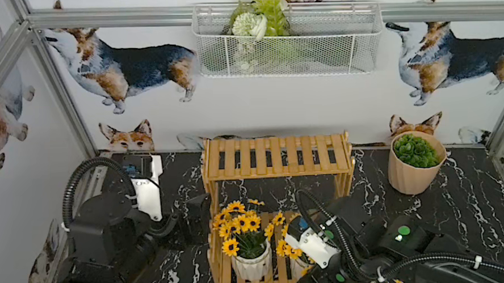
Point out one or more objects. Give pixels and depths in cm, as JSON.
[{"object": "white wire mesh basket", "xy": [337, 38], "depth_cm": 86.0}, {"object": "green fern white flower", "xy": [265, 15], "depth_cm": 83.5}]
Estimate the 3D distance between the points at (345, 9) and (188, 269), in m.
0.69
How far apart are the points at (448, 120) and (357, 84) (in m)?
0.31
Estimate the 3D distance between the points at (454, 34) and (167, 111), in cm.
76.4
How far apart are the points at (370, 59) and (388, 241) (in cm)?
55.9
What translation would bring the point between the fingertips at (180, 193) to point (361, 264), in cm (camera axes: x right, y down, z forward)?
27.1, 9.6, -11.0
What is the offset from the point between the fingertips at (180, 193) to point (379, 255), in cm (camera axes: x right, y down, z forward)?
29.2, 8.0, -13.1
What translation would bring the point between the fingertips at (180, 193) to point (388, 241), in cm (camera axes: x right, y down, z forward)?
30.2, 6.1, -13.4
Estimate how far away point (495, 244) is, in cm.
103.9
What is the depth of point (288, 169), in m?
0.82
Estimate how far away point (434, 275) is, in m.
0.52
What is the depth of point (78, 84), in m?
1.09
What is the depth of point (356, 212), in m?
0.61
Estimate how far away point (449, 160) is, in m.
1.22
